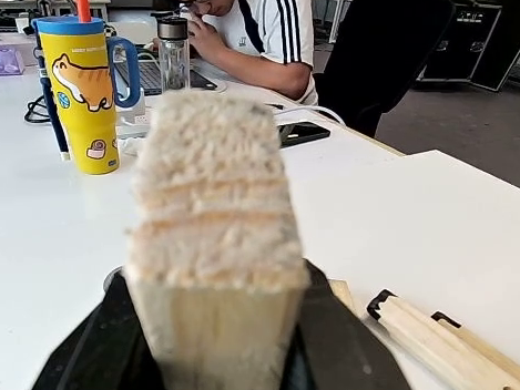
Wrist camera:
For the yellow cup, the width is 0.137 m.
